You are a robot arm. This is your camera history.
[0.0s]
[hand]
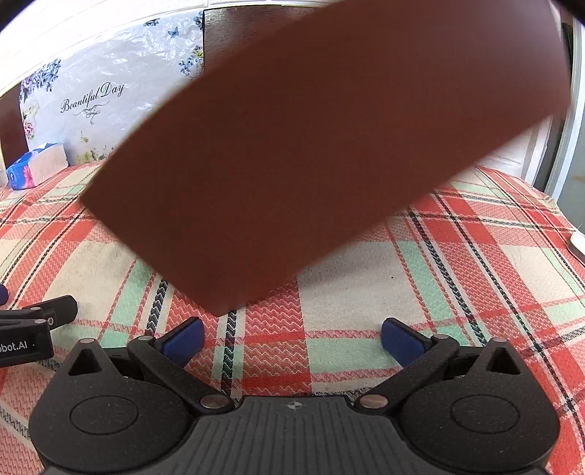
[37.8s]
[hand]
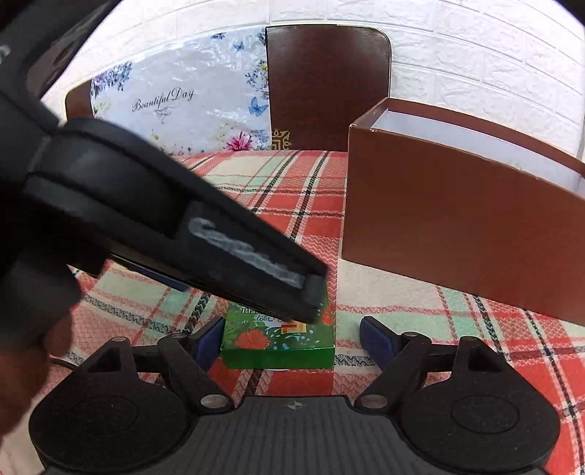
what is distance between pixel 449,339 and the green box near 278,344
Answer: 0.108 m
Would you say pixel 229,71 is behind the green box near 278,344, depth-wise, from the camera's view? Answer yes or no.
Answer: yes
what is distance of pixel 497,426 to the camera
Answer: 0.039 m
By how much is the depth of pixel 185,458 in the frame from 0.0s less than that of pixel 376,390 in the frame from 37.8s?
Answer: 0.022 m
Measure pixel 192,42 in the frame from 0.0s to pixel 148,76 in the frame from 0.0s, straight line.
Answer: 0.090 m
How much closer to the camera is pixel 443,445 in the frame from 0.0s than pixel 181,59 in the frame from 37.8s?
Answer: 0.346 m
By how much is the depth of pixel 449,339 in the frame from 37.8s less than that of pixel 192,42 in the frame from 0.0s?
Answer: 0.148 m
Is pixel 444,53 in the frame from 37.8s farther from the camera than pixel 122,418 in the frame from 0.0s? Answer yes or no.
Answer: yes
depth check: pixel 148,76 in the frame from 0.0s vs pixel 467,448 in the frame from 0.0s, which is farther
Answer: pixel 148,76 in the frame from 0.0s
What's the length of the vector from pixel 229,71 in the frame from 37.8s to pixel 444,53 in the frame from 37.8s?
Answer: 0.398 m
